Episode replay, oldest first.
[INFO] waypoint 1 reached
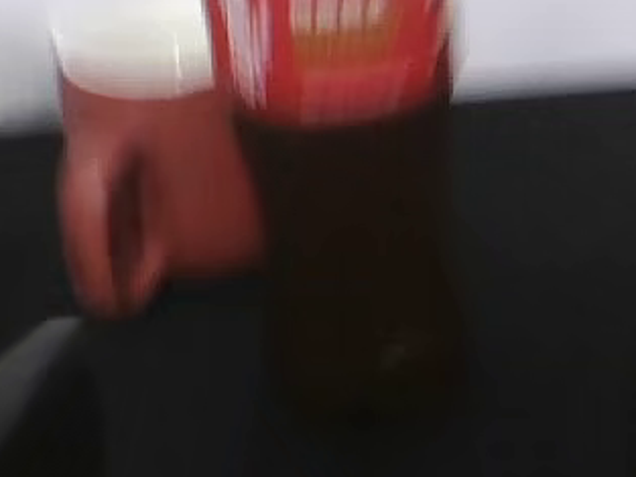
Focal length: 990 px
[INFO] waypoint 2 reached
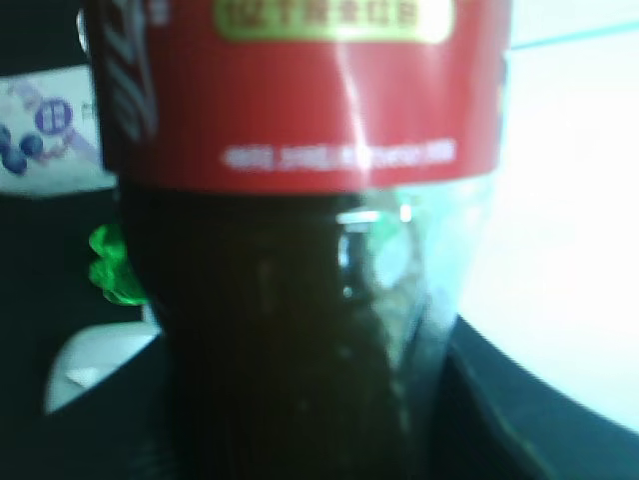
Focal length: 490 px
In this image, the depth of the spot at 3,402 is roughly 29.7 centimeters.
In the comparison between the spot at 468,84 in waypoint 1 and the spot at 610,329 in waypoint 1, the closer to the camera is the spot at 610,329 in waypoint 1.
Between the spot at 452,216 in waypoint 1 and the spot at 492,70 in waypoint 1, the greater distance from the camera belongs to the spot at 492,70 in waypoint 1.
